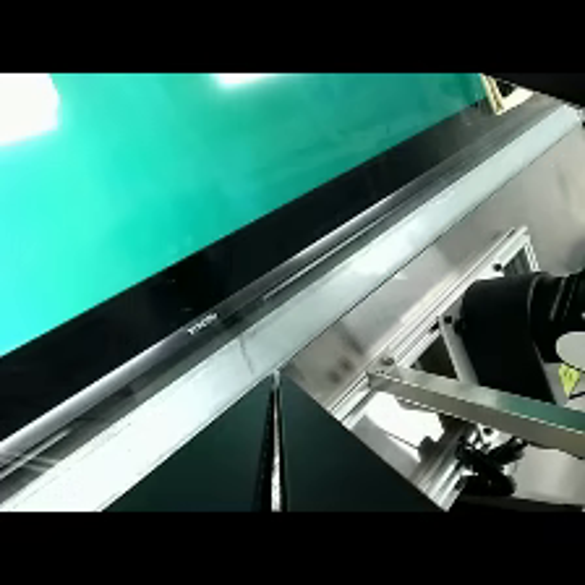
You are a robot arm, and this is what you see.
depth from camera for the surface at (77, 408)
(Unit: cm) Maybe 38.7 centimetres.
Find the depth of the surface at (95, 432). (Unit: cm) 38.4 centimetres from the camera.
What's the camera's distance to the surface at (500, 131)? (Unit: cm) Roughly 82.7 centimetres from the viewpoint.
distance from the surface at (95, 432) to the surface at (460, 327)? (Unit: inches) About 15.3 inches.
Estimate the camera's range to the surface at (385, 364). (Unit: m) Close to 0.539 metres.
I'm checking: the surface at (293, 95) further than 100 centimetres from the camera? no
